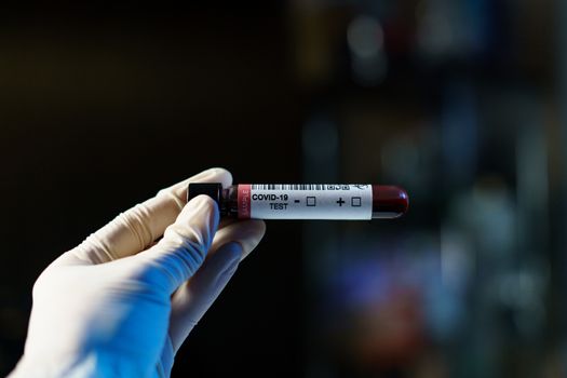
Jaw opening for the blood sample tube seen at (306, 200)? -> 14 millimeters.
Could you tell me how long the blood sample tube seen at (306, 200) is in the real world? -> 95 millimeters.
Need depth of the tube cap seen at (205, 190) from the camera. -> 368 millimeters.
